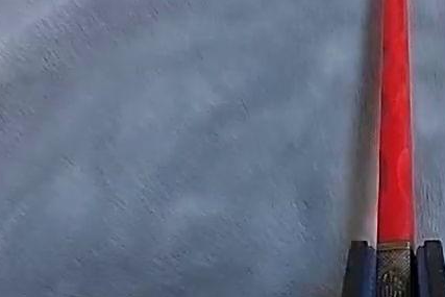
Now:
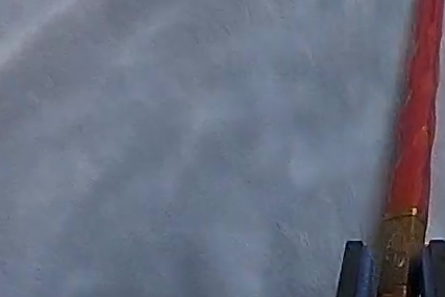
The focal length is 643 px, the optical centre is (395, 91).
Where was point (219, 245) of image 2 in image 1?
[344, 183]
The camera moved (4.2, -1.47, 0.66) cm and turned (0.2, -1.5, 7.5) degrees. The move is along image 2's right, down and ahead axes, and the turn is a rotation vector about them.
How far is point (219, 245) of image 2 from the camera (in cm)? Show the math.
In image 1: (344, 183)
Lens distortion: too large to triangulate
Depth: about 16.6 cm
